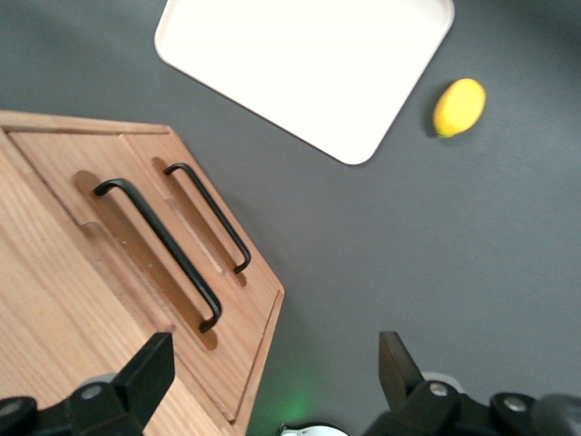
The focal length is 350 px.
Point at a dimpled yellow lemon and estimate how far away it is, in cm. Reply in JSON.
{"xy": [458, 109], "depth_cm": 48.3}
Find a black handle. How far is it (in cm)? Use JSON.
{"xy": [122, 183], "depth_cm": 30.8}
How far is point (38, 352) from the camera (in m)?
0.29
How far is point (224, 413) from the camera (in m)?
0.30
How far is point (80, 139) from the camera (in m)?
0.34
